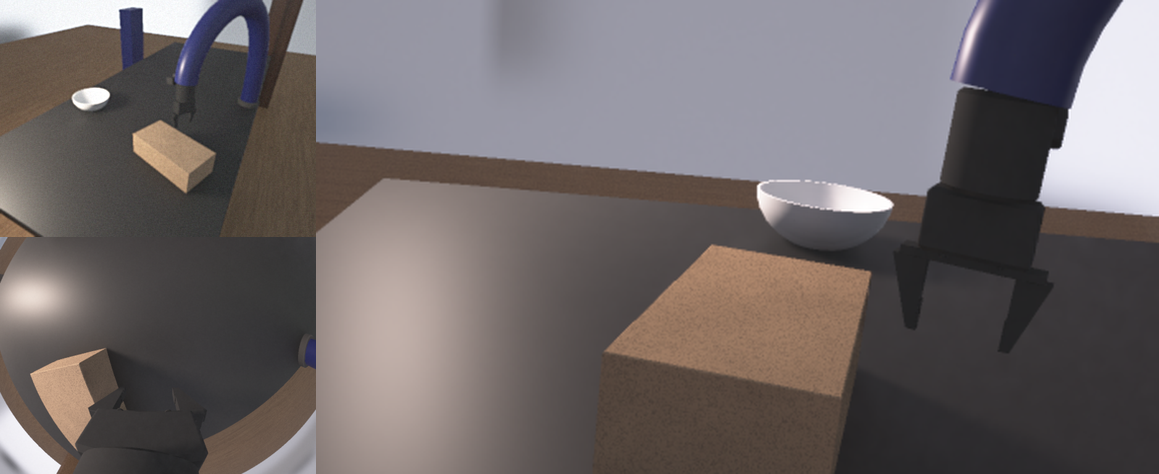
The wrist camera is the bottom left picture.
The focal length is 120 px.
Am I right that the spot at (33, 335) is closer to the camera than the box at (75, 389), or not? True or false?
false
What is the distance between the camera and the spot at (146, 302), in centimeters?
15.5
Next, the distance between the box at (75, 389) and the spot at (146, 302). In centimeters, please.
13.9
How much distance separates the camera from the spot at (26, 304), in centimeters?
14.7
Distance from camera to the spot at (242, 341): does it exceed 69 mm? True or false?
true
